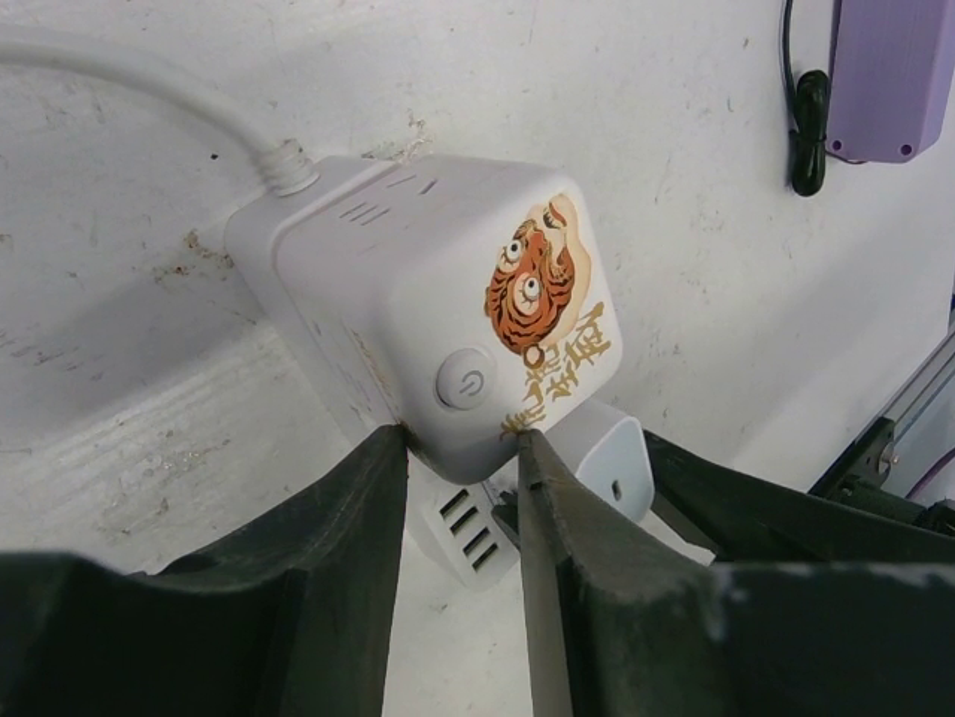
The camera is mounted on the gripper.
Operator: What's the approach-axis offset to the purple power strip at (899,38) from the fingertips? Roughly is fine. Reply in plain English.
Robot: Only counting the approach direction, the purple power strip at (899,38) is forward of the fingertip plane by 10 inches.
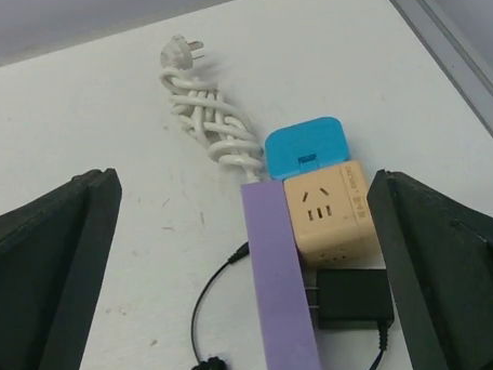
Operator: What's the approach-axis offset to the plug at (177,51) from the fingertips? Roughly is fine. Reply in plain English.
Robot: Only counting the approach direction, the plug at (177,51) is forward of the fingertip plane by 10 inches.
